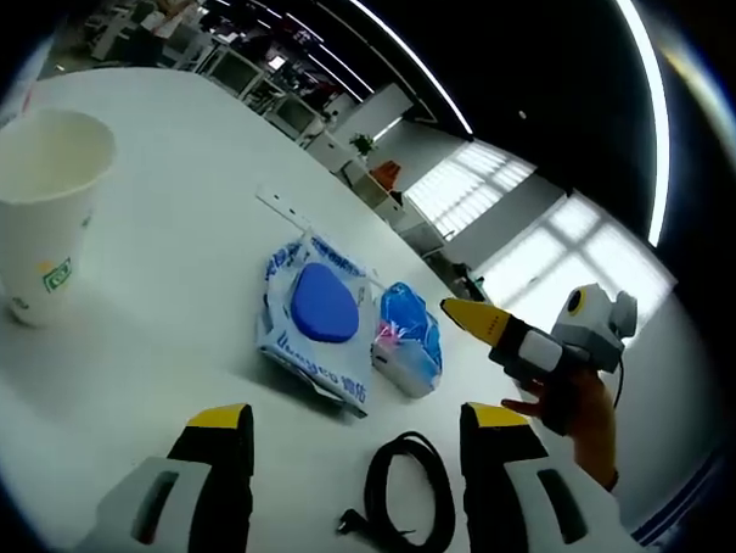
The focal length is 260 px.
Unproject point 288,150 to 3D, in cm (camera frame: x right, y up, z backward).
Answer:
(-21.5, 34.8, -62.4)

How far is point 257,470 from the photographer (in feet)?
0.346

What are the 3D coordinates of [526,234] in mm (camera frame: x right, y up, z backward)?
(1773, 486, -2471)

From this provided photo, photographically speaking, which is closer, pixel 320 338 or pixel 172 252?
pixel 172 252

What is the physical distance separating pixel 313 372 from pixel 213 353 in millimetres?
69

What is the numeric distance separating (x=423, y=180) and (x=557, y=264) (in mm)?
2713

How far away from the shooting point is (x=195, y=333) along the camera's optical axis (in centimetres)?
13.5

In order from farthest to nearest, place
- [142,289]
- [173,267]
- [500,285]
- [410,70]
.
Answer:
[410,70] → [500,285] → [173,267] → [142,289]

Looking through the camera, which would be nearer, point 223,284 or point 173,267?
point 173,267

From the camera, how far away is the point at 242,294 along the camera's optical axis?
19.4cm

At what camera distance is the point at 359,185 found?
120.53 inches

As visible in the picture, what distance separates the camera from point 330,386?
6.81 inches

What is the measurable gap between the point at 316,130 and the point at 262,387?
2775mm

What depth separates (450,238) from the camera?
3120 millimetres

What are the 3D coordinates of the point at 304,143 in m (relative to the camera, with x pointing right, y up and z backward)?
(-0.651, 1.392, -2.369)

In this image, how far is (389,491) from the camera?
0.162 metres

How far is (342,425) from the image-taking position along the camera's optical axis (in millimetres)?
184

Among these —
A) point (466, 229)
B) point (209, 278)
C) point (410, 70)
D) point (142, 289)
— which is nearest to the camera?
point (142, 289)

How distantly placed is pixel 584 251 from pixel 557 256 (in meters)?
0.319

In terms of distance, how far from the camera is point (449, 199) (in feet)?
11.572

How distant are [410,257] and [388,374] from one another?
2.426 ft

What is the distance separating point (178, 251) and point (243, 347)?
92 mm

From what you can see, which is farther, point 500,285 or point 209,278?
point 500,285
